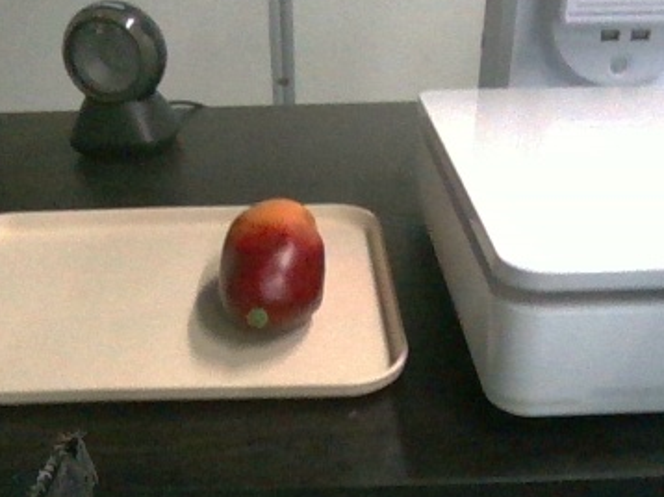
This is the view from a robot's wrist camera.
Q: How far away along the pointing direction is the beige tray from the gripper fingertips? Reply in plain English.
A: In the gripper's forward direction, the gap from the tips to the beige tray measures 13 in.
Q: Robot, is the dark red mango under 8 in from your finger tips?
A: No
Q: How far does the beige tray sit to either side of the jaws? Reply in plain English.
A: To line the gripper up with the beige tray, it needs to move 7 in to the left.
